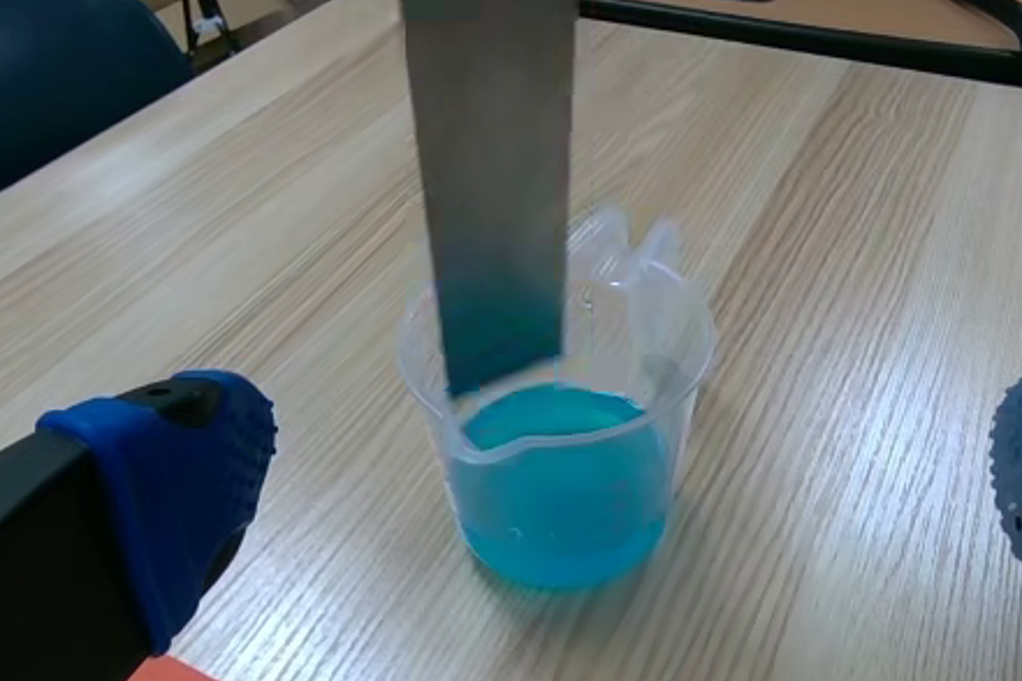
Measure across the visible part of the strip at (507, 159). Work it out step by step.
Real size ≈ 3.7 cm
Edge pixels: (420, 171), (569, 151)
Size in pixels = √((569 − 420)² + (171 − 151)²) = 150 px
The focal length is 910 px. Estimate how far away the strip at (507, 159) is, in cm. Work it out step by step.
Distance from the camera = focal length × real size ÷ size in pixels = 910 × 3.7 ÷ 150 = 22.4 cm
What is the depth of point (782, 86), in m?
0.58
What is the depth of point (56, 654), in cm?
7.8
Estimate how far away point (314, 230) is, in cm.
47.7
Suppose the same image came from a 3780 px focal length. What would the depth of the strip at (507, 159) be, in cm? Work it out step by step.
Distance from the camera = focal length × real size ÷ size in pixels = 3780 × 3.7 ÷ 150 = 93.2 cm
